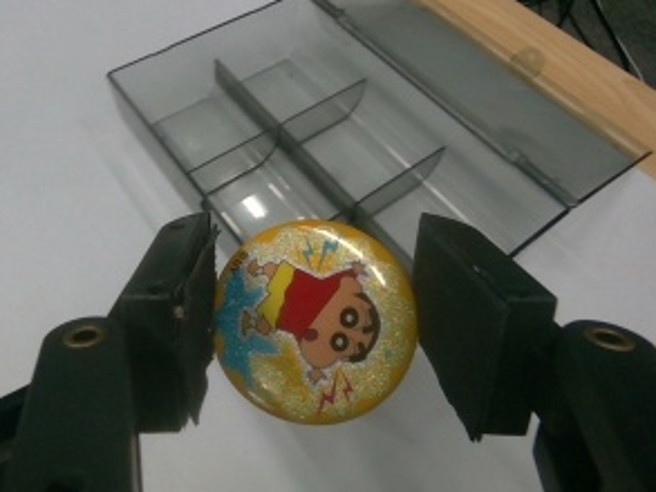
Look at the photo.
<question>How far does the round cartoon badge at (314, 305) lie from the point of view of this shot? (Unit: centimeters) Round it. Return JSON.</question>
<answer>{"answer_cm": 8}</answer>
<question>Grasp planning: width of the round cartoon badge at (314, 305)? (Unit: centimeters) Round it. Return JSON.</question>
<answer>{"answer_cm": 4}</answer>
